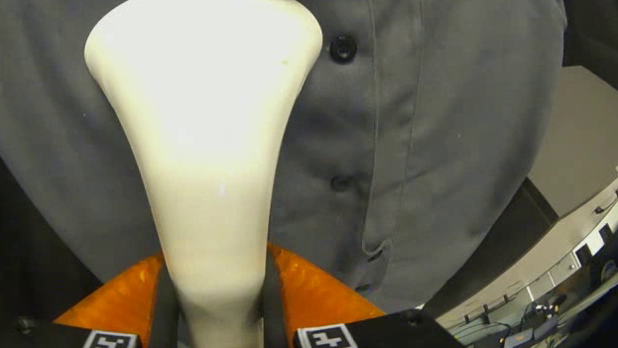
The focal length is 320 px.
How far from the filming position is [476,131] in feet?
0.834

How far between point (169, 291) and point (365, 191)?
0.166 m

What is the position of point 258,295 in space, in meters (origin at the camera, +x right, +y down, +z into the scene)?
(-0.017, 0.057, 0.121)

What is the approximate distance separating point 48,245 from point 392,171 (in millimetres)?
1053

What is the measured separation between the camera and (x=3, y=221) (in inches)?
22.63

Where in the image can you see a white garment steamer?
(204,125)

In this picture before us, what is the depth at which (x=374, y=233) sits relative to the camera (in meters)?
0.278

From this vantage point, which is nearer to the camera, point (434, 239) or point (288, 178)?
point (288, 178)

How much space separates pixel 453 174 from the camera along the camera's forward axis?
0.908 ft

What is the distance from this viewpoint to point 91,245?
192 millimetres

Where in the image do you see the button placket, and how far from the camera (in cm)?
(343, 48), 16.9 cm

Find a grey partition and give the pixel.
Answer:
(586, 135)

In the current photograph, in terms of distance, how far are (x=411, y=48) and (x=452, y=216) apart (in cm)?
21.2

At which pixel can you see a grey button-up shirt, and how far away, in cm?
(41,40), 11.2 cm

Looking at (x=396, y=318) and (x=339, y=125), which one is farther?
(x=339, y=125)

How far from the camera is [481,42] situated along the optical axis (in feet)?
0.665

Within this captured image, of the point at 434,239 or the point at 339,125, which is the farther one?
the point at 434,239

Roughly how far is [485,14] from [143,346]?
0.931 feet

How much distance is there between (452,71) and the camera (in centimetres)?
20.9

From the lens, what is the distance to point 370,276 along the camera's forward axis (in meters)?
0.325

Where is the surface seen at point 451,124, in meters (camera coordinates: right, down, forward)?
(0.115, -0.038, 0.238)
